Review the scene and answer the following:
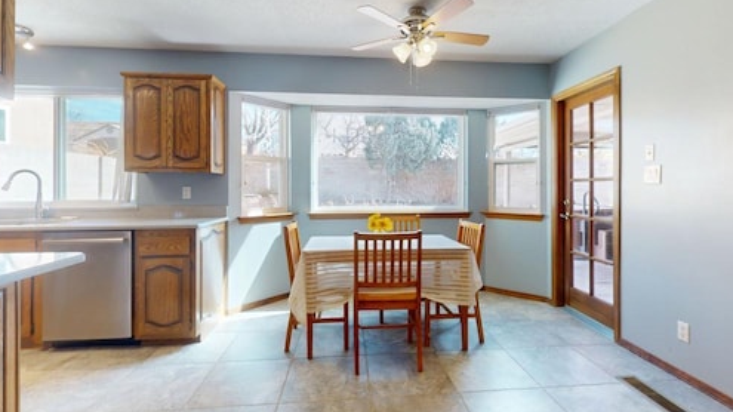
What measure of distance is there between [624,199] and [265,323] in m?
3.02

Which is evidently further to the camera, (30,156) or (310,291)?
(30,156)

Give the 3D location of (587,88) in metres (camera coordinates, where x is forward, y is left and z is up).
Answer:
(3.19, -1.91, 1.02)

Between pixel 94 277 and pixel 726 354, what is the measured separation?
396cm

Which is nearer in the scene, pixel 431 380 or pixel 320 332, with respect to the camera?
pixel 431 380

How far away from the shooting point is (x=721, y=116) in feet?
6.52

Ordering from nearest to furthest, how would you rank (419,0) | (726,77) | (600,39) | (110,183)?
1. (726,77)
2. (419,0)
3. (600,39)
4. (110,183)

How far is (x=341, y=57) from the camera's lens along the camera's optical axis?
143 inches

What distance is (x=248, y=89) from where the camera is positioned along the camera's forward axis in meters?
3.59

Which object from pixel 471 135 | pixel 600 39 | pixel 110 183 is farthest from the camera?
pixel 471 135

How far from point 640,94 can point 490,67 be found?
58.7 inches

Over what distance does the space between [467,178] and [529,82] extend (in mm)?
1186

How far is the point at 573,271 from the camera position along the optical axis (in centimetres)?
359

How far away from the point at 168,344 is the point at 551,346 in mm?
2846

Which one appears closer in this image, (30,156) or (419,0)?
(419,0)

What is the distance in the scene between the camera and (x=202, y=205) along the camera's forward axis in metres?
3.58

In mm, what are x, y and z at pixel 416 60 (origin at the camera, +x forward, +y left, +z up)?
(2440, -333, 956)

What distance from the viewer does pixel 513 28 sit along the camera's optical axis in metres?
2.97

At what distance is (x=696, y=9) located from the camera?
2111 millimetres

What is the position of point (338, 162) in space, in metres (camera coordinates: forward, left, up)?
(4.25, 0.30, 0.50)

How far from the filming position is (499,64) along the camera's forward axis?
3.76 m

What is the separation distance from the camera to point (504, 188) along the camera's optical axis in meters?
4.18

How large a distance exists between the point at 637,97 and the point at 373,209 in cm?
260
